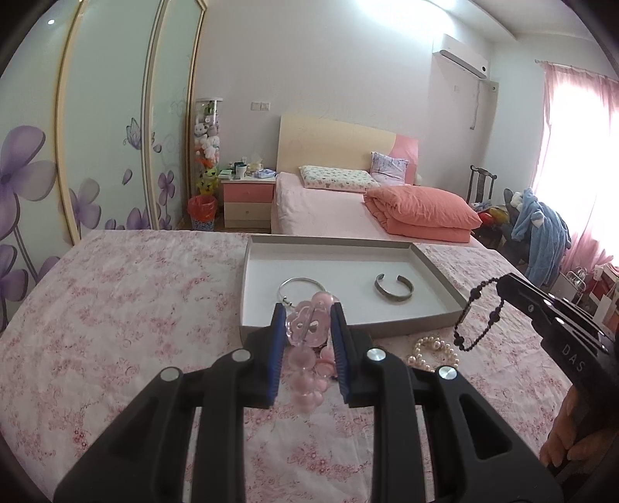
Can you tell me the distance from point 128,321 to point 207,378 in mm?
277

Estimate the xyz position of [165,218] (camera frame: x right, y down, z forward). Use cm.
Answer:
(-112.5, -26.7, 160.8)

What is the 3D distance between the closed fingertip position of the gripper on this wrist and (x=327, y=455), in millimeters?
146

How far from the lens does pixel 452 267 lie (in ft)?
1.527

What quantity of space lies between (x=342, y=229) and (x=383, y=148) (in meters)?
1.438

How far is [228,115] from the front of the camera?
1.889 meters

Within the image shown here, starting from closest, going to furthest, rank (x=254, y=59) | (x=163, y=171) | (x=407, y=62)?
(x=163, y=171)
(x=254, y=59)
(x=407, y=62)

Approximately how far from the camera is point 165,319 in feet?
0.847

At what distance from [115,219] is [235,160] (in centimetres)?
141.3

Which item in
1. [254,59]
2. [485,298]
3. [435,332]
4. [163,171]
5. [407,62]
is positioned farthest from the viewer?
[407,62]

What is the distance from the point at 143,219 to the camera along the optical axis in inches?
50.64

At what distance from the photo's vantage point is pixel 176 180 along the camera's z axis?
178.2 centimetres

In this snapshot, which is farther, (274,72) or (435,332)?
(274,72)

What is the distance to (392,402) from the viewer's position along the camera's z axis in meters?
0.052

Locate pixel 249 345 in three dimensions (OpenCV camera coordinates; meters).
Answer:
(-0.022, 0.035, 0.083)

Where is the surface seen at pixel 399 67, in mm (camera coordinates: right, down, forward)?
(961, -1967, 1821)

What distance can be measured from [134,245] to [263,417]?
41.5 cm

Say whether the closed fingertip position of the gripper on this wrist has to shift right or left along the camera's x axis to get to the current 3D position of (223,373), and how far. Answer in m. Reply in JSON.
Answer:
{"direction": "left", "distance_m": 0.026}

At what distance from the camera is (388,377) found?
6.2 cm

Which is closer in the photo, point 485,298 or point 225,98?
point 485,298

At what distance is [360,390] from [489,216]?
2.597 m

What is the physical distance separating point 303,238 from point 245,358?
0.360 m

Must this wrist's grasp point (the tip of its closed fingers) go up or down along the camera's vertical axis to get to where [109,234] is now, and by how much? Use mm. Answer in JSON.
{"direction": "up", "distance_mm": 78}

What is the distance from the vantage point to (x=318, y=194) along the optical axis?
5.802ft

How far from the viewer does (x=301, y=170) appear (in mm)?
2060

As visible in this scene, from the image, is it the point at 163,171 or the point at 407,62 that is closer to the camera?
the point at 163,171

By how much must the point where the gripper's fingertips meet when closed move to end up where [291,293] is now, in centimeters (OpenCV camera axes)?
(-2.4, 2.4, 20.9)
